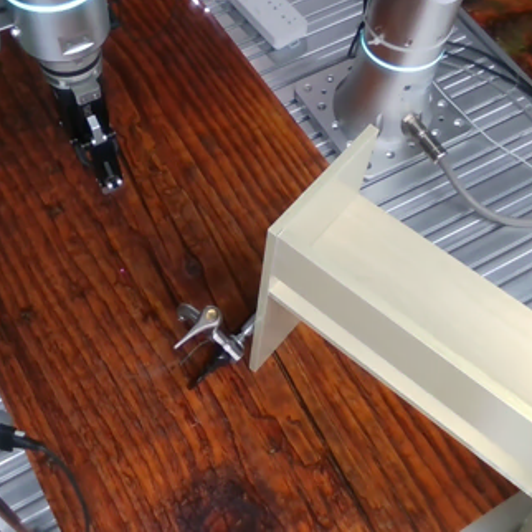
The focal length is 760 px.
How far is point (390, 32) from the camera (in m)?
1.059
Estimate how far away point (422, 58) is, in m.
1.091
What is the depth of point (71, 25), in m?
0.730
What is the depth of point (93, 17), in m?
0.743
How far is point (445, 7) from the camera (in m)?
1.011
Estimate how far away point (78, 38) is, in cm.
74.8
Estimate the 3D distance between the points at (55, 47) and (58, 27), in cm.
2.7
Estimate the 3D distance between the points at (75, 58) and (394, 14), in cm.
48.1
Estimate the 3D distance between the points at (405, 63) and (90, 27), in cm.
52.9
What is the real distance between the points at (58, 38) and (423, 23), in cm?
52.8
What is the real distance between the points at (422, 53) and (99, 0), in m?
0.525
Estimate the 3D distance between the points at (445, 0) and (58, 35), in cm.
53.4
